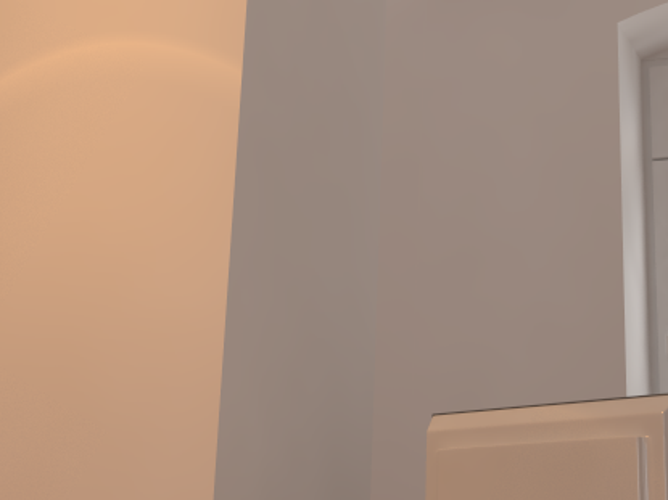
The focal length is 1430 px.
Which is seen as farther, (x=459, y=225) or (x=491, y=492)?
(x=459, y=225)

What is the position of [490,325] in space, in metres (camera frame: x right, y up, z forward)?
(0.48, -0.23, 4.42)

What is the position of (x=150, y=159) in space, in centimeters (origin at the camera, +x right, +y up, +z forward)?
(-35, 17, 274)

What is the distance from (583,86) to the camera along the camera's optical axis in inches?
176

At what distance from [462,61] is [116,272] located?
87.8 inches

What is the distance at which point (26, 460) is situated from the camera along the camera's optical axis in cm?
269

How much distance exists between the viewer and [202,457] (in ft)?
8.36

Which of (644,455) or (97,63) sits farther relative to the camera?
(97,63)

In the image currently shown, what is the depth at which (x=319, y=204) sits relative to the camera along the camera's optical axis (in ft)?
9.83

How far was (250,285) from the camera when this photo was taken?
2.69m

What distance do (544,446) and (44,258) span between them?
3.41 ft

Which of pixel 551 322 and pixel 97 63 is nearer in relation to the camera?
pixel 97 63

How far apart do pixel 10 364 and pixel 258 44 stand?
2.50 ft

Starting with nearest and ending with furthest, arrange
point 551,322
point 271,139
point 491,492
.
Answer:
1. point 491,492
2. point 271,139
3. point 551,322

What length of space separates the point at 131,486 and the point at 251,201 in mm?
556

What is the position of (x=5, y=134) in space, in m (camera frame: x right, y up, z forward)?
(-0.65, 0.23, 2.90)

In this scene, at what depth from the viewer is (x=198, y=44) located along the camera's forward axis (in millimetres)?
2760

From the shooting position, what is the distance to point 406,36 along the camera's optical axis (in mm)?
4783

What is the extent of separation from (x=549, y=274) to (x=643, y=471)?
7.11 ft

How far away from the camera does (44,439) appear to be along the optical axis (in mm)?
2690

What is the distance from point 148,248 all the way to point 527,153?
6.79 feet

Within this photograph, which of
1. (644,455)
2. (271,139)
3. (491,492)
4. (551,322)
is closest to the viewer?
(644,455)

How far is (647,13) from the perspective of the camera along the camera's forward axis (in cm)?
447
